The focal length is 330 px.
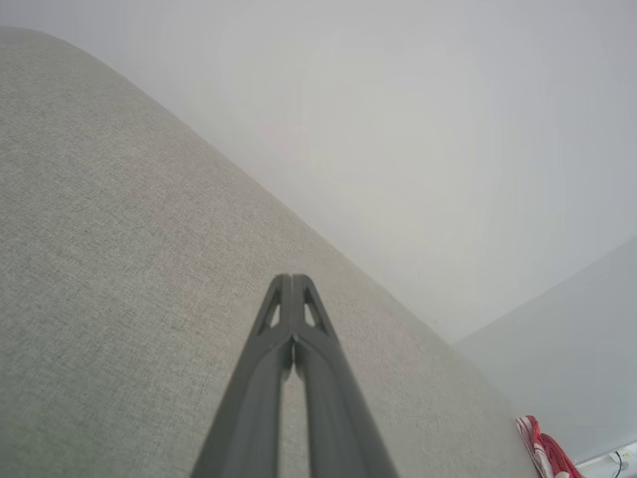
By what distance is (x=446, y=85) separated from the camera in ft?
1.787

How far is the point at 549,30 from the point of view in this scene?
1.535 ft

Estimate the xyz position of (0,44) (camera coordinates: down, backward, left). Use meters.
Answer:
(-0.190, -0.281, 0.310)

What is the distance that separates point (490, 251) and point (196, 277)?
67.3 cm

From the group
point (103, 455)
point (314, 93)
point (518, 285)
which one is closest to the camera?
point (103, 455)

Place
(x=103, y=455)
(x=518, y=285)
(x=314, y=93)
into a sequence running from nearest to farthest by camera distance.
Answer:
(x=103, y=455)
(x=314, y=93)
(x=518, y=285)

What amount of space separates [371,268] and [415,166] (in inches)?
9.85

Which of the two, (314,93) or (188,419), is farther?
(314,93)

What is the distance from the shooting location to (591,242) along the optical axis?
717 mm

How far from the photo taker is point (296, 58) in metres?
0.526

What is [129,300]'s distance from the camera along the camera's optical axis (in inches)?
7.86

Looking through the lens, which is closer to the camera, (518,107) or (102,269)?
(102,269)

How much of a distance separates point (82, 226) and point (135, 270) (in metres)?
0.046

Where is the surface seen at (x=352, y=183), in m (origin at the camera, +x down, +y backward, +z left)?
(-0.108, -0.646, -0.064)

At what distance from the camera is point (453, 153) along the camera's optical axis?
2.013 ft

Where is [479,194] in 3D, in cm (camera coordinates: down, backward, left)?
(-8.8, -65.8, -31.3)

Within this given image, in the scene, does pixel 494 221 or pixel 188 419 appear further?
pixel 494 221

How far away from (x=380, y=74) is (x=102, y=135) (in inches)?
17.02

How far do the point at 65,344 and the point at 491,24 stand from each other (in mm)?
621

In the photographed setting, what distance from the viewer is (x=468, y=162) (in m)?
0.622

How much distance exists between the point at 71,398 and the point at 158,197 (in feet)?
0.548

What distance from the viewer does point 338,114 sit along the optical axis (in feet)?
1.887

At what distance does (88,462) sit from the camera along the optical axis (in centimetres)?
14.5
